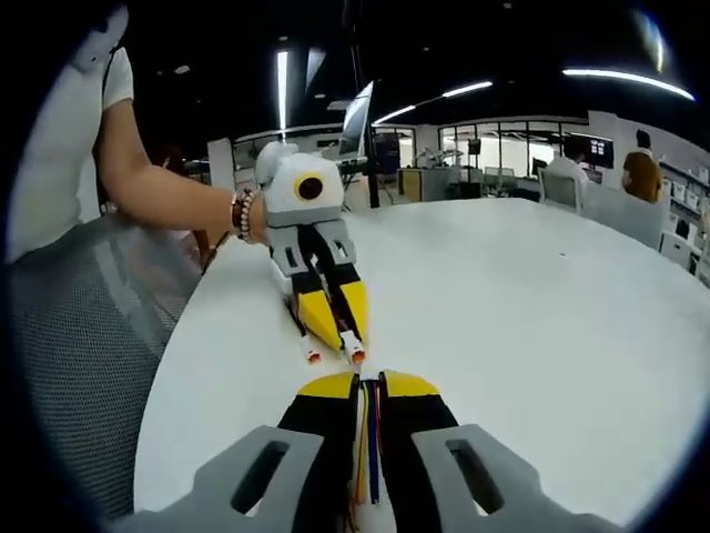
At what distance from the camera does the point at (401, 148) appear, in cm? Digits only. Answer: 568.1
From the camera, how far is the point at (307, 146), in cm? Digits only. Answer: 552.9
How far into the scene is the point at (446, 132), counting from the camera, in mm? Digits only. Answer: 5358
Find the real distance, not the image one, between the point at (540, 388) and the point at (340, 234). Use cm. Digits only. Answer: 22.6
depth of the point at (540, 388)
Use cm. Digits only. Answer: 11.7
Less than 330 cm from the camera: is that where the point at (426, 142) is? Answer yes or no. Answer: No
